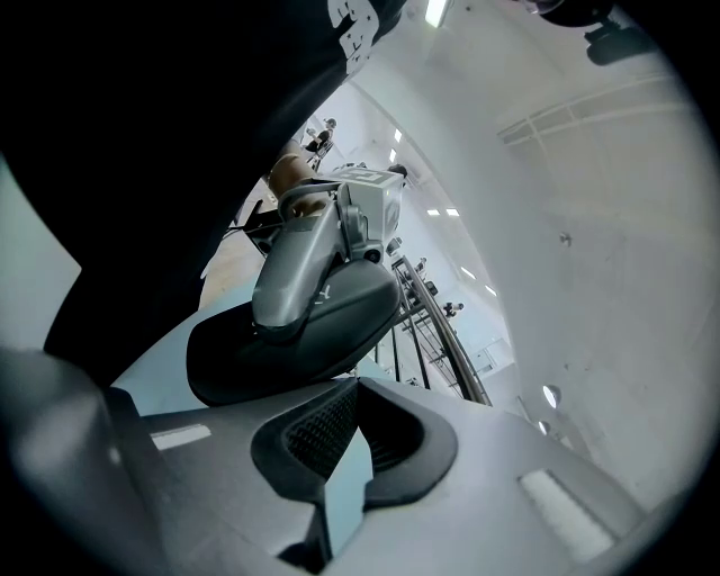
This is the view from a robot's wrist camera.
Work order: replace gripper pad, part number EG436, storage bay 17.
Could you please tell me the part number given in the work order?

The part number in the work order is EG436.

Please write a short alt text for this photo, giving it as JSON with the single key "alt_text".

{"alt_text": "Tilted fisheye view from a wrist camera, showing a grey and black device in a bright white room with ceiling lights and metal railings."}

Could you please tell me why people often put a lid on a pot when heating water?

A lid keeps the heat in, so the water boils sooner and less energy is used.

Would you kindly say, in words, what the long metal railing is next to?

The metal railing is next to the grey and black device in the middle of the photo.

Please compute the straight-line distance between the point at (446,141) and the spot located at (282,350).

130.1 inches

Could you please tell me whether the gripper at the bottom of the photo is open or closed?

Slightly open

